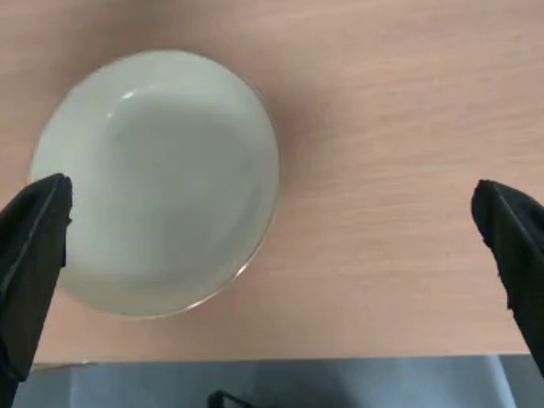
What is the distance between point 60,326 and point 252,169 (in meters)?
0.144

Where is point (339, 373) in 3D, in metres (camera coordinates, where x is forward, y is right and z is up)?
(0.980, 0.124, -0.313)

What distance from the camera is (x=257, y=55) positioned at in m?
0.327

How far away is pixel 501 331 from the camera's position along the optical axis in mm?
255

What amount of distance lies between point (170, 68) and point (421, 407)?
2.703ft

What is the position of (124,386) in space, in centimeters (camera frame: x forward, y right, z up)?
(108.2, -30.9, -38.2)

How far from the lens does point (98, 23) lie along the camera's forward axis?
361mm

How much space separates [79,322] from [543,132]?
0.271m

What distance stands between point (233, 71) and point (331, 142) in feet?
0.246

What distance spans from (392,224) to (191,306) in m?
0.115

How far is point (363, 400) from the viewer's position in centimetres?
96.7

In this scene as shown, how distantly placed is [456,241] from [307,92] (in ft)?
0.389

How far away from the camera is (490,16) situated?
0.304 metres

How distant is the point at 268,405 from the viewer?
1.008m

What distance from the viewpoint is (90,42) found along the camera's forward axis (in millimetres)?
357

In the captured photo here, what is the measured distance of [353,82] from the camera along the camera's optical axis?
0.308 metres

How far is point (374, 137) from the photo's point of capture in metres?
0.296

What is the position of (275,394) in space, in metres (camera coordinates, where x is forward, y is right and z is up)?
(1.006, 0.006, -0.364)
